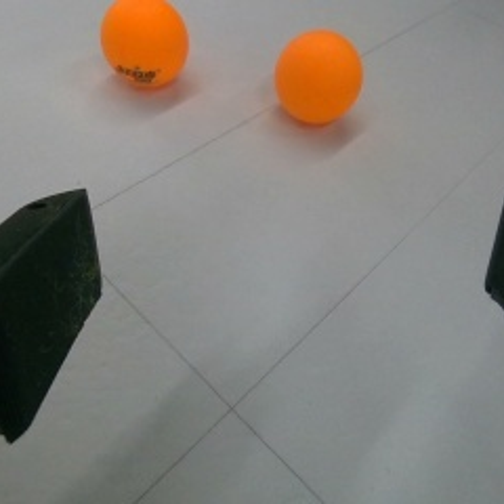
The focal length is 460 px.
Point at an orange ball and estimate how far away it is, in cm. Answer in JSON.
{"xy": [145, 40], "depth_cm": 19.8}
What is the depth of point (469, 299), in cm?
16.8
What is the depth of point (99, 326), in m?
0.14
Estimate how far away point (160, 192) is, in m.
0.18
